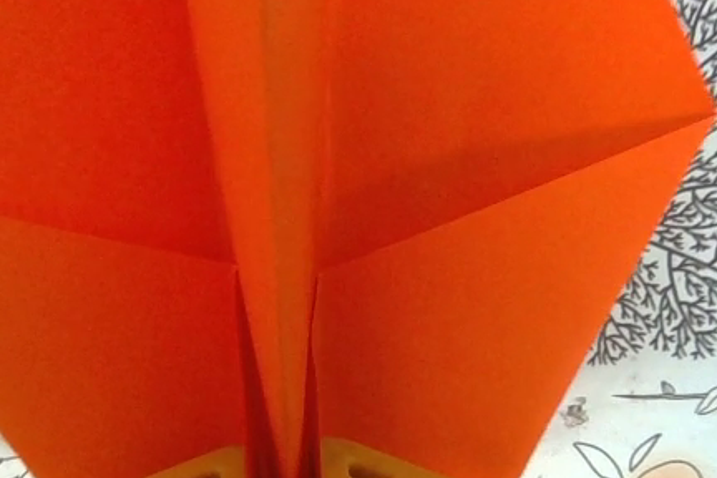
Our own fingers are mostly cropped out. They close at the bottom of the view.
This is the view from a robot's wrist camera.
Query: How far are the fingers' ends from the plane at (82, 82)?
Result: 6.2 cm
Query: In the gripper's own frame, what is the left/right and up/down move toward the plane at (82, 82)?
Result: 2.8 cm to the left, 5.2 cm up
